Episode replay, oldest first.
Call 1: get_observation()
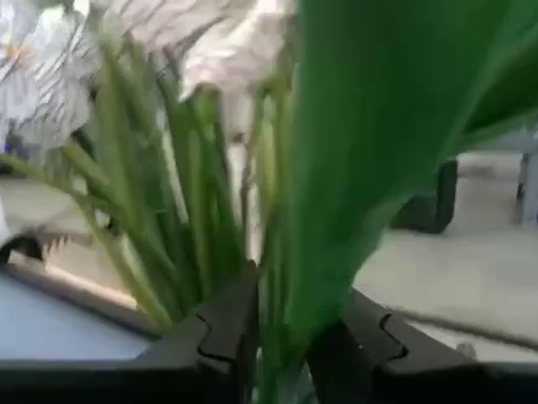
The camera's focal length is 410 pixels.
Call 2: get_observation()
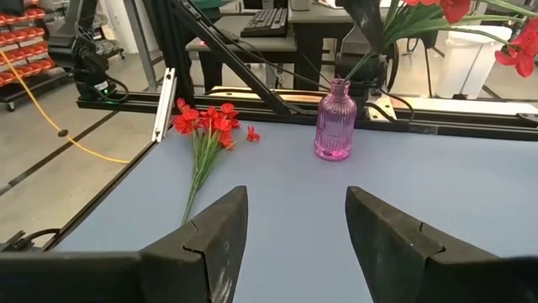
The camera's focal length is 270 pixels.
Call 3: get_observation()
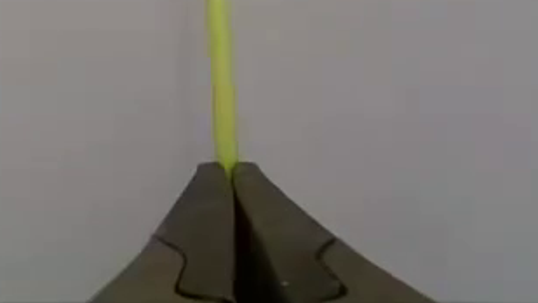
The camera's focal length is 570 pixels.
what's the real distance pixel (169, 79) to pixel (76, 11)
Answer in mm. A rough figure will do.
That's roughly 32 mm.
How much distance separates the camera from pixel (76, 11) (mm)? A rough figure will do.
Depth: 142 mm.
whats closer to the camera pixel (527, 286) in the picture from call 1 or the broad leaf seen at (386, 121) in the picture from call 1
It looks like the broad leaf seen at (386, 121) in the picture from call 1 is nearer.
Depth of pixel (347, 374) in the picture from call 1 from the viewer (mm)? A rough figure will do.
The depth is 68 mm.
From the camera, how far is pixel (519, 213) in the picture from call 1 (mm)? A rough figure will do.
2605 mm from the camera.
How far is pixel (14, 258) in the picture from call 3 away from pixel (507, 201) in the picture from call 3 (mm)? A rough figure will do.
About 125 mm, straight-line.
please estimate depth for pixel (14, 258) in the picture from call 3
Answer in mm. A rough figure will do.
I'd estimate 135 mm.
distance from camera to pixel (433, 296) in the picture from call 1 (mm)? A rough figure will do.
Around 1835 mm.
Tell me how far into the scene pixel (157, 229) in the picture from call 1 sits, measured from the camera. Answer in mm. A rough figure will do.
Depth: 117 mm.
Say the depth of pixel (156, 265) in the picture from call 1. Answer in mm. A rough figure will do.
Looks like 118 mm.
